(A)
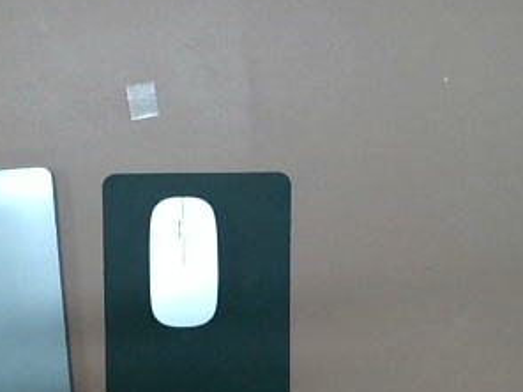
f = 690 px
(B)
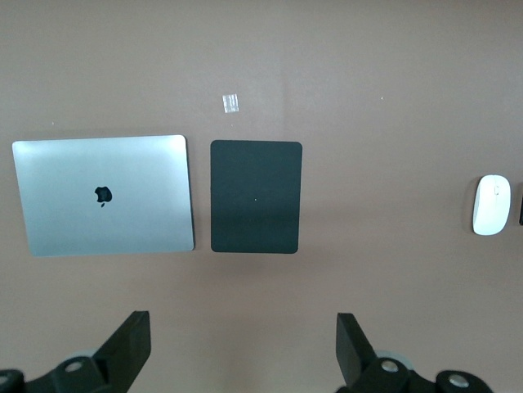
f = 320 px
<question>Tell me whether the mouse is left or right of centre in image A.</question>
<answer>left</answer>
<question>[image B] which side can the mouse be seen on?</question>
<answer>right</answer>
